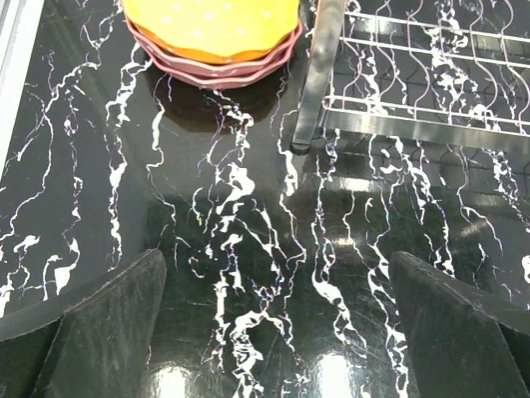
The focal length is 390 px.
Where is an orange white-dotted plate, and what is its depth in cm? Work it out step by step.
Pixel: (211, 15)
Opposite edges: (128, 16), (297, 16)
Span in pixels = 297 − 128 = 169 px
Physical span ≈ 17.9 cm
Distance = focal length × physical span ÷ span in pixels = 390 × 17.9 ÷ 169 = 41.3 cm
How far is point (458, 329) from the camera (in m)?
0.093
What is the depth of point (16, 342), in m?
0.065
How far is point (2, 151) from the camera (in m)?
0.396
